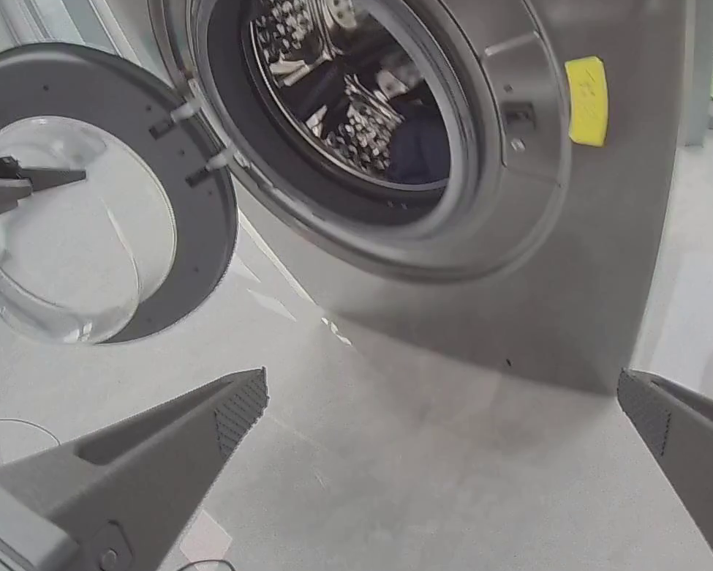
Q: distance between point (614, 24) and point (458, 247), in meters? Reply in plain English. approx 0.251 m
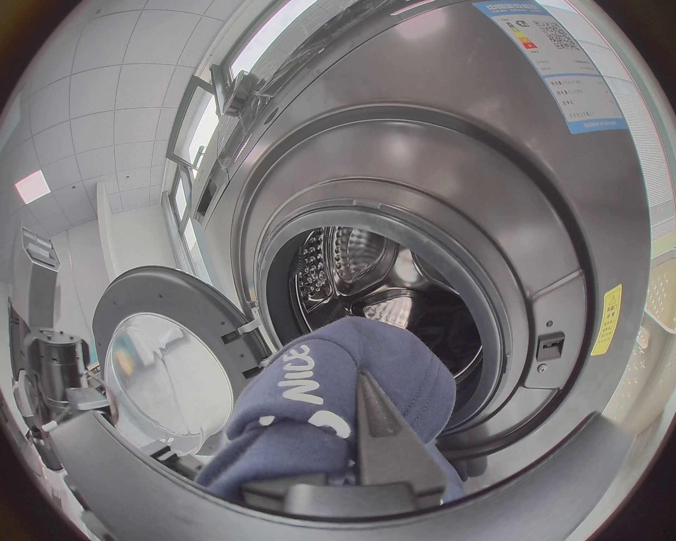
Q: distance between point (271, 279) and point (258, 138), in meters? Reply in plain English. approx 0.174 m
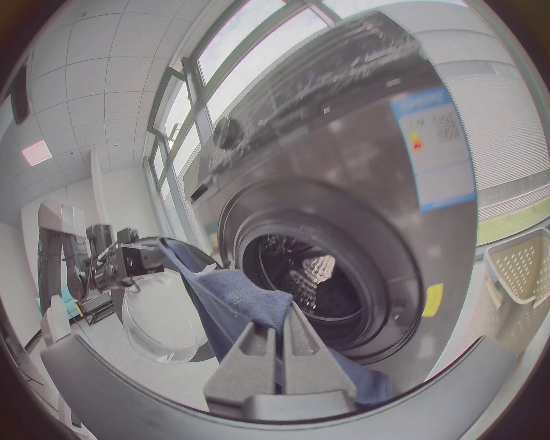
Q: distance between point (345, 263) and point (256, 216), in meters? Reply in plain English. approx 0.165 m
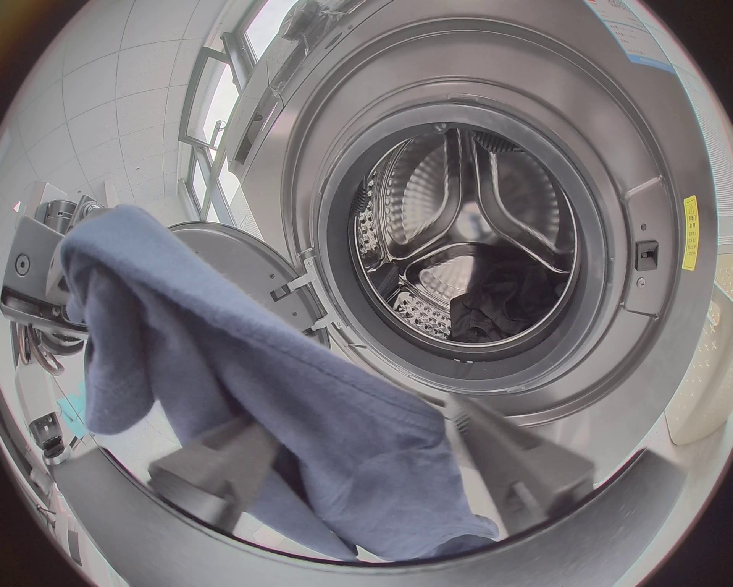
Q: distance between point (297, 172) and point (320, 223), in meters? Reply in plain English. approx 0.075 m
